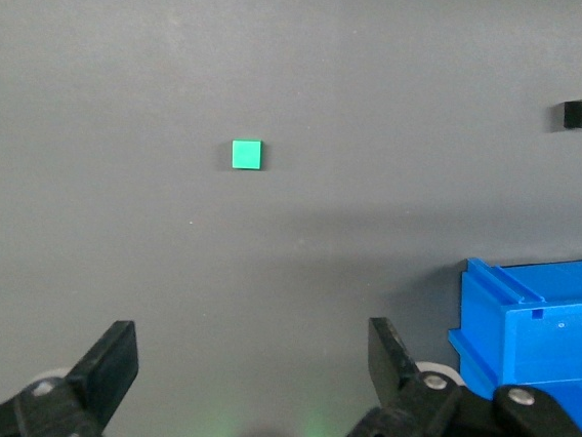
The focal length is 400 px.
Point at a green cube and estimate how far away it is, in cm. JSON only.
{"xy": [247, 150], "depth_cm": 52.1}
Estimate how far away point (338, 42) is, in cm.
51.6
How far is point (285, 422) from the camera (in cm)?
63.1
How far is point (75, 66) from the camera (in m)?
0.514
